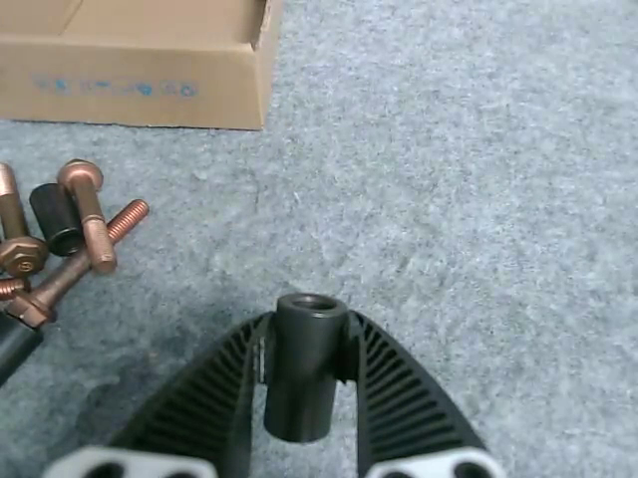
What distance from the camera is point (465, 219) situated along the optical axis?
8.98 inches

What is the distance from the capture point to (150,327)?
0.190 meters

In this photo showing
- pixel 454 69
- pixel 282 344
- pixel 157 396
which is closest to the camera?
pixel 157 396

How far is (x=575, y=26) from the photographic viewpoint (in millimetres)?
338

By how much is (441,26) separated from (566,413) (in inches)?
10.82

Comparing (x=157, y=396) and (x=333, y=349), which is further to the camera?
(x=333, y=349)

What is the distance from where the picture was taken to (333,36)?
32.1cm

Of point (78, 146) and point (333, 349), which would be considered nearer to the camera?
point (333, 349)

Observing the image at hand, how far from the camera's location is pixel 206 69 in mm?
225

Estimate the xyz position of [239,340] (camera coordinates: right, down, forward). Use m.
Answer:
(-0.023, 0.025, 0.112)

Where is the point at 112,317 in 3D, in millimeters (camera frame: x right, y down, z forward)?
(-93, 33, 192)

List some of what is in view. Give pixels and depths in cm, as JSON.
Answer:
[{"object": "sleeve", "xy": [302, 378], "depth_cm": 11.8}]

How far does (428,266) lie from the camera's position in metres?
0.211

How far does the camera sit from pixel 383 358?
107mm

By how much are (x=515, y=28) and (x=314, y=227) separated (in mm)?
237

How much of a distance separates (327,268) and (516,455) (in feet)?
0.345

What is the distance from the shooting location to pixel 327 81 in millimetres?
291

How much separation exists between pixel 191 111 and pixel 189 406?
0.196m
